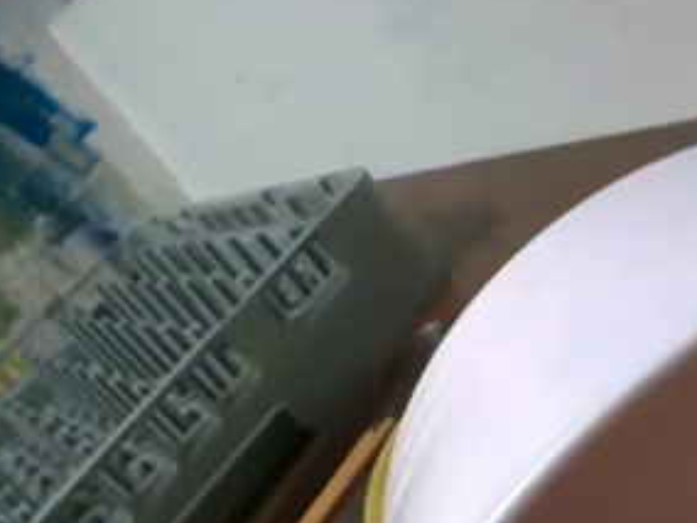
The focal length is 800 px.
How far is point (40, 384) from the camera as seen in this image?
898 millimetres

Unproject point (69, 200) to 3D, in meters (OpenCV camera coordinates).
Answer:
(-0.404, -0.088, 1.169)

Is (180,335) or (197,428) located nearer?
(197,428)

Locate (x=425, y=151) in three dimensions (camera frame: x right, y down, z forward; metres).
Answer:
(0.076, -0.107, 0.787)

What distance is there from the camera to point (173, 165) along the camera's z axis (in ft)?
3.998

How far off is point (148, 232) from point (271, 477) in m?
0.521

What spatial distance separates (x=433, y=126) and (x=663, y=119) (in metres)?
0.233

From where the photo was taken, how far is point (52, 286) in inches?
45.41

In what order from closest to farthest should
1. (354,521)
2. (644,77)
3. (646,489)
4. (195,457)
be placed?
(646,489)
(354,521)
(195,457)
(644,77)

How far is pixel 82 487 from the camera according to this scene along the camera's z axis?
45.9 cm

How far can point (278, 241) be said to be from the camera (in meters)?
0.748

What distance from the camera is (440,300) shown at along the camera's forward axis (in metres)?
0.582

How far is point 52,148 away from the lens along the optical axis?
1159 mm

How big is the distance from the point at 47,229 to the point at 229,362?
2.433 feet

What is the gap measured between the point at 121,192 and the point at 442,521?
1198 millimetres

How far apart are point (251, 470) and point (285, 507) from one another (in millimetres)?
41

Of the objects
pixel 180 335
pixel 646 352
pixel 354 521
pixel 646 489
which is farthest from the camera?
pixel 180 335

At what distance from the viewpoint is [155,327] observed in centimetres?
82.9

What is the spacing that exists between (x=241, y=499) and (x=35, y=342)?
49.2cm

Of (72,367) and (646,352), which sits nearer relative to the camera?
(646,352)

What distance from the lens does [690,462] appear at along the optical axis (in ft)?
0.425

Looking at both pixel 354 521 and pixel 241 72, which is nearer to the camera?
pixel 354 521

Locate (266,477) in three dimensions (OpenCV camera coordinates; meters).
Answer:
(-0.054, 0.142, 0.518)
